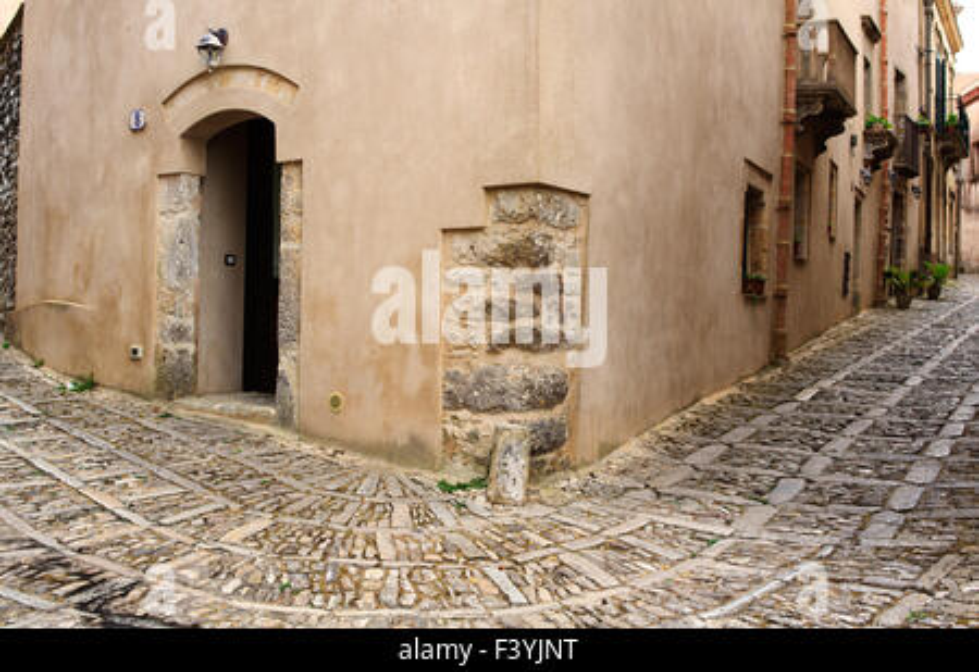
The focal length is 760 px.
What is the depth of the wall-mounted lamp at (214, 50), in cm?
555.9
